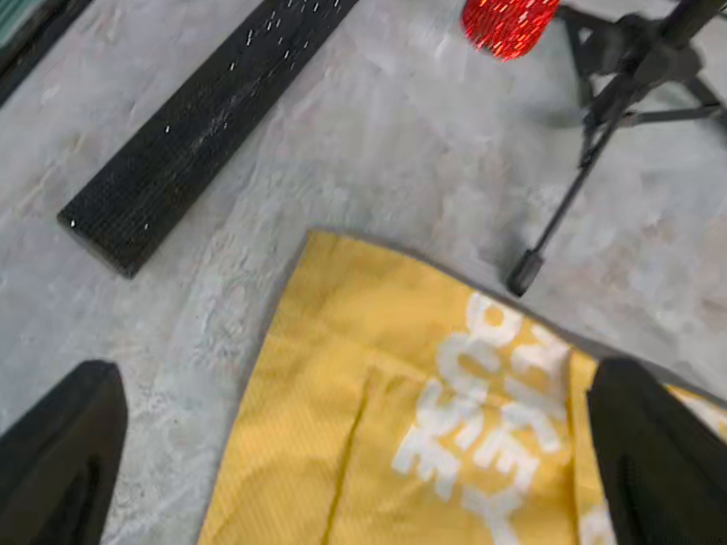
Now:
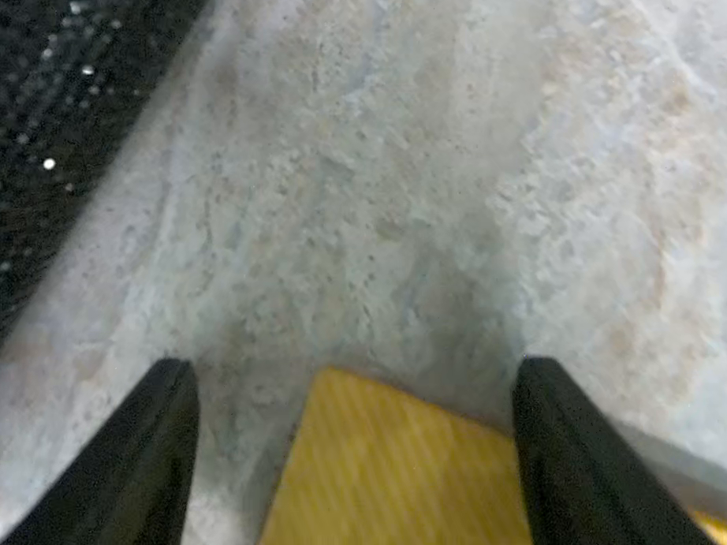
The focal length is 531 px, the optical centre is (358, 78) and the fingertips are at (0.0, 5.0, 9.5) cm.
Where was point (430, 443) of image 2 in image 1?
[353, 248]
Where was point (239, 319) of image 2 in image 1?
[280, 210]
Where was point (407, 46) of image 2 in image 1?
[347, 123]
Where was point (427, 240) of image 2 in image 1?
[354, 188]
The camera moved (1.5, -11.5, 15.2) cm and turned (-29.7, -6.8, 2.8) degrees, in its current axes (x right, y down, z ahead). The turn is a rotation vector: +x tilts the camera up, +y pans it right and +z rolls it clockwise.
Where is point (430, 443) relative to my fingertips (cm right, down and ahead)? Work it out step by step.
Same point in image 1: (353, 248)
Lens distortion: small
Corrected for the turn = (353, 248) rotated by (29.7, 6.8, -2.8) degrees = (418, -36)
Parallax in y = -36 - 443 = -479 px
Pixels from centre = -36 - 78 = -114 px
Depth = (focal length × move down - pixels from centre × move ahead) / parallax = (531 × (-11.5) - (-114) × 15.2) / (-479) = (-6106.5 - (-1732.8)) / (-479) = -4373.7 / (-479) = 9.1 cm
Right of the camera ≈ 1.2 cm
Down from the camera ≈ 5.9 cm
Offset = (right, down, depth) - fingertips = (1.2, 5.9, 9.1) - (0.0, 5.0, 9.5) = (1.2, 0.9, -0.4) cm
If I closed now, would that point be between the fingertips? yes
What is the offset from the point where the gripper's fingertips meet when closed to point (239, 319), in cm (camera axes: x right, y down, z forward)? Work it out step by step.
Same point in image 1: (280, 210)
Lens distortion: small
Corrected for the turn = (280, 210) rotated by (29.7, 6.8, -2.8) degrees = (344, -70)
Parallax in y = -70 - 319 = -389 px
Pixels from centre = -70 - 78 = -148 px
Depth = (focal length × move down - pixels from centre × move ahead) / parallax = (531 × (-11.5) - (-148) × 15.2) / (-389) = (-6106.5 - (-2249.6)) / (-389) = -3856.9 / (-389) = 9.9 cm
Right of the camera ≈ -2.2 cm
Down from the camera ≈ 4.2 cm
Offset = (right, down, depth) - fingertips = (-2.2, 4.2, 9.9) - (0.0, 5.0, 9.5) = (-2.2, -0.8, 0.4) cm
If I closed now, would that point be between the fingertips? maybe
